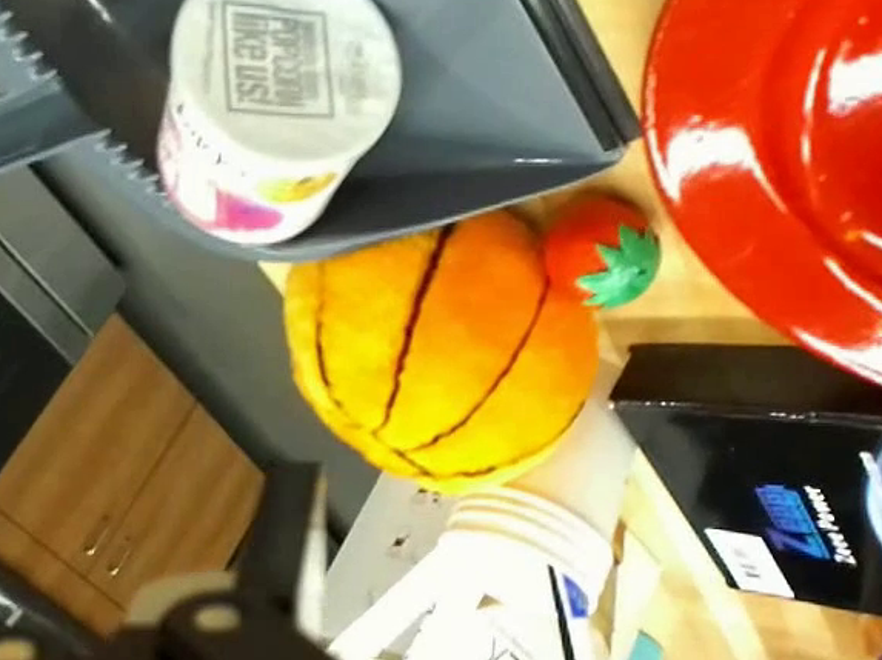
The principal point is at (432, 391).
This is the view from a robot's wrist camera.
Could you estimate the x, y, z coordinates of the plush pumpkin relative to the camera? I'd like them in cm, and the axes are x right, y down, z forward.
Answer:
(0.6, -1.2, 44.3)
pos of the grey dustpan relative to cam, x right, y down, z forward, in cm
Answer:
(1.1, -13.5, 39.7)
